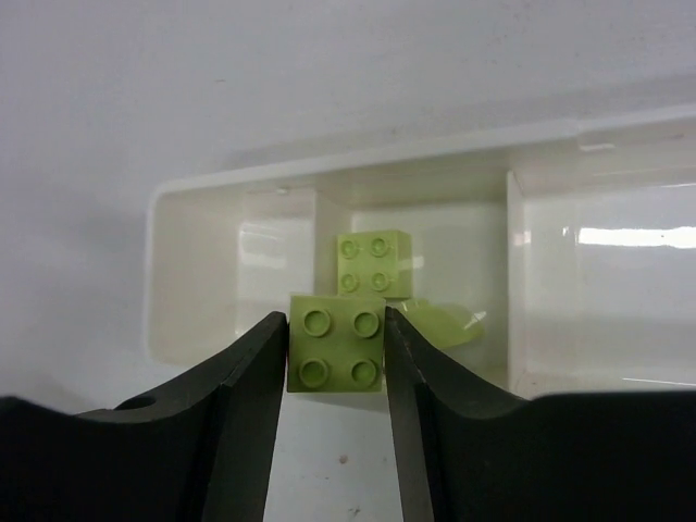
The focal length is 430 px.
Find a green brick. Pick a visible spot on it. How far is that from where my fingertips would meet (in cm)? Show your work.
Where the fingertips would meet: at (334, 319), depth ≈ 14.9 cm
Green brick: at (337, 332), depth ≈ 14.0 cm
Forward = object depth − fingertip depth = 14.0 − 14.9 = -0.9 cm
Right of the fingertips ≈ 0.1 cm
Down from the fingertips ≈ 0.3 cm
Straight-line distance = √(forward² + right² + down²) = √((-0.9)² + 0.1² + 0.3²) = 1.0 cm
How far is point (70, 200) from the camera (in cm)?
36.7
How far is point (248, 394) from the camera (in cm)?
9.1
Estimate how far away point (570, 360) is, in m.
0.180
